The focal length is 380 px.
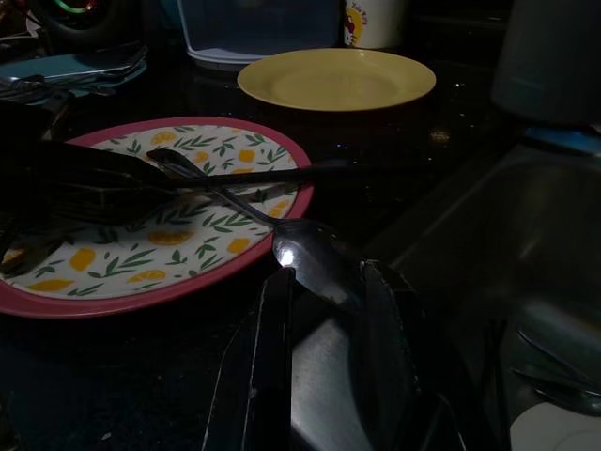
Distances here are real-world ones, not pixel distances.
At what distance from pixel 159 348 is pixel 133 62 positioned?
16.55 inches

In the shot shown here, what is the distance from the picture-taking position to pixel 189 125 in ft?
1.055

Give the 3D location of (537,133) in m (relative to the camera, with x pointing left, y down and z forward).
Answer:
(-0.222, -0.079, 0.352)

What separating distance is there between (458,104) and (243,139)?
0.808 ft

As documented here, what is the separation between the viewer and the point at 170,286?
183mm

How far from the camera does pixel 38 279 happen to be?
19.3 cm

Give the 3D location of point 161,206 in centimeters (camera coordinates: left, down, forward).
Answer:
(8.8, -0.8, 24.6)

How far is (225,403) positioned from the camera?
2.57 inches

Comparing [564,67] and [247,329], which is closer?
[247,329]

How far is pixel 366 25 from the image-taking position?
0.498 metres

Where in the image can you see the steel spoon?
(314,254)

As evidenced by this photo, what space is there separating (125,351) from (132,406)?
2.8cm

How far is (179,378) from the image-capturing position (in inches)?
6.62

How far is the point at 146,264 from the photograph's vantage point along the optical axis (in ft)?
0.664

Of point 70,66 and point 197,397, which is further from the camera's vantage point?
point 70,66

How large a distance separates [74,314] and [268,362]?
0.137 metres

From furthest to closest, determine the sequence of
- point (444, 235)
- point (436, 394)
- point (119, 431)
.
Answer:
1. point (444, 235)
2. point (119, 431)
3. point (436, 394)

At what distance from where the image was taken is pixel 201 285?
0.596 feet
